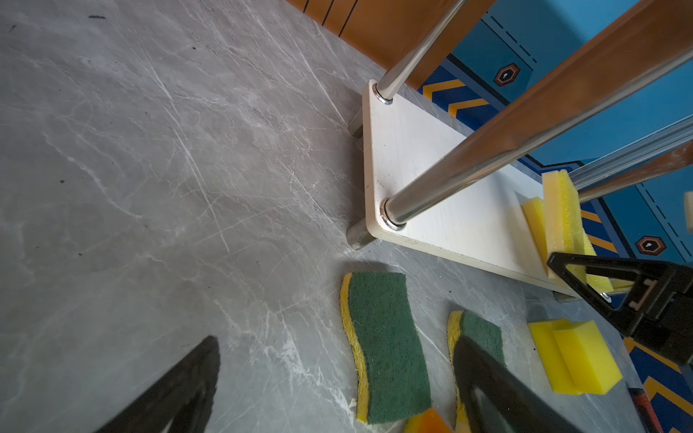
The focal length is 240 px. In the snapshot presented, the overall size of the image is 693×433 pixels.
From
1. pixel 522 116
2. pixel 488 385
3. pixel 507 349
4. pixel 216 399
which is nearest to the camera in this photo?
pixel 488 385

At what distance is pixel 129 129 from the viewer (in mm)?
202

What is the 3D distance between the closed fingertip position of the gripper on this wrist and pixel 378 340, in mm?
134

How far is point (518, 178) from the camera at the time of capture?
42.4cm

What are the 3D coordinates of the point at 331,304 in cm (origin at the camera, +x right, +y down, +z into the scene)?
(-0.6, 8.2, 23.0)

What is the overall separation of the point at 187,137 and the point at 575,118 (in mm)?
277

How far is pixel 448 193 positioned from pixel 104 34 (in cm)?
33.2

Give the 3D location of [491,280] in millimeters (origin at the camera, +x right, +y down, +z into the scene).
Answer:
(238, 99, 376)

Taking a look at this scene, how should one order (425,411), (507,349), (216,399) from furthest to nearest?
(507,349), (425,411), (216,399)

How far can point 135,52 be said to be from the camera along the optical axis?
23.3 cm

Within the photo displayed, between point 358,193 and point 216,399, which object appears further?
point 358,193

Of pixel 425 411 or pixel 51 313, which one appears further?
pixel 425 411

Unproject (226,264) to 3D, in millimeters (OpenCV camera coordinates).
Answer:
(-91, 40, 199)

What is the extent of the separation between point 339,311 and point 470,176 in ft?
0.514

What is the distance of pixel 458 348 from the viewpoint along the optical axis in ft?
0.304

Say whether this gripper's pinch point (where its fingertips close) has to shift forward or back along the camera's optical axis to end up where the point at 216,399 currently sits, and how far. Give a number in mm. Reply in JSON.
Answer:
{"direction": "forward", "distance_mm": 69}

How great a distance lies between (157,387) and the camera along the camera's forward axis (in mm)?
68

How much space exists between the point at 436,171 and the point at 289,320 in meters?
0.163

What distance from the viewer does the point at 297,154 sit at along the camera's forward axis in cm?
28.2

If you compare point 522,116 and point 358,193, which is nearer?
point 522,116

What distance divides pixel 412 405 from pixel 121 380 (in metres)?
0.208

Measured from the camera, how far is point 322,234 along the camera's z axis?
25.6cm

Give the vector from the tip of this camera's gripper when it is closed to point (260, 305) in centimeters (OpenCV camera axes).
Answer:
(-6.3, 2.1, 10.5)

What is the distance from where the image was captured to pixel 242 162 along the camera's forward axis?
24.2cm

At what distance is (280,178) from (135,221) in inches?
4.89

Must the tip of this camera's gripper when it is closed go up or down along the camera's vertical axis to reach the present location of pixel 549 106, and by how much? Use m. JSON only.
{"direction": "up", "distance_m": 0.101}

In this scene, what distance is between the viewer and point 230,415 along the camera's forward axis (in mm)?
163
